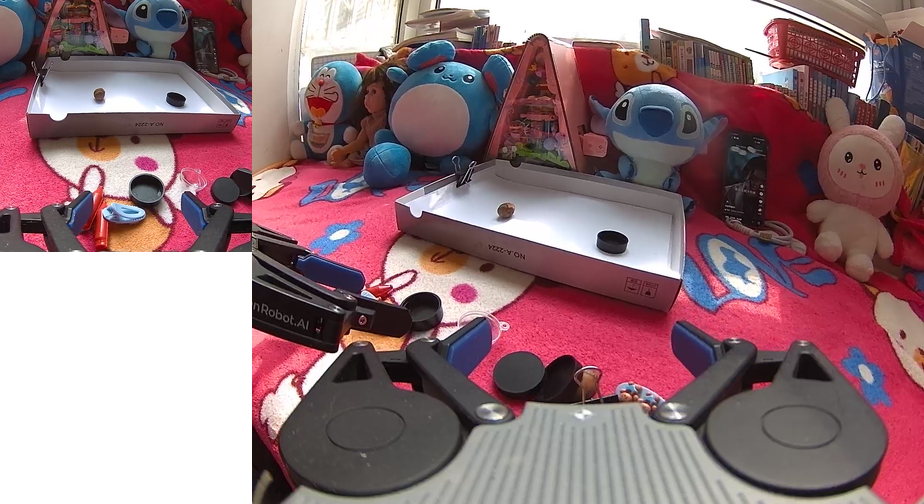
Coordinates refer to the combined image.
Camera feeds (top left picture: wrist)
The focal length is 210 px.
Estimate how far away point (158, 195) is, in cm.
19.5
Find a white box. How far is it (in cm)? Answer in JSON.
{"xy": [134, 128], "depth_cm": 25.9}
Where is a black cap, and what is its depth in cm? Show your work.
Position in the image: (146, 190)
Edges: (128, 184), (163, 196)
Apparent size = sqrt((163 - 128)^2 + (196 - 184)^2) = 37 px
True size: about 3.4 cm
Depth = focal length * true size / apparent size = 210 * 3.4 / 37 = 19.3 cm
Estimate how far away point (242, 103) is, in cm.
40.9
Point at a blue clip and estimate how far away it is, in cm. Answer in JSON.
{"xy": [124, 214], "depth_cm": 16.3}
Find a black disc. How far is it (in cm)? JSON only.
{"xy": [226, 190], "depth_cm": 21.1}
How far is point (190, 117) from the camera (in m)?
0.271
